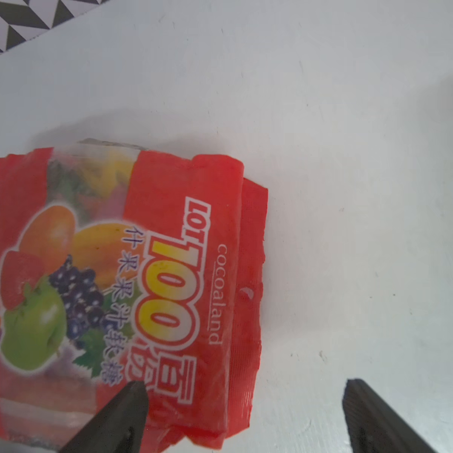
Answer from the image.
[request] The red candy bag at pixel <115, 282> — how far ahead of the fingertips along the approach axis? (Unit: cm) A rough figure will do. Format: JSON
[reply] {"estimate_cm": 3}
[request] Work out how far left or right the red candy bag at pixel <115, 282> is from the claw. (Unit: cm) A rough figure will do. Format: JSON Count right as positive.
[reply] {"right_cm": -5}
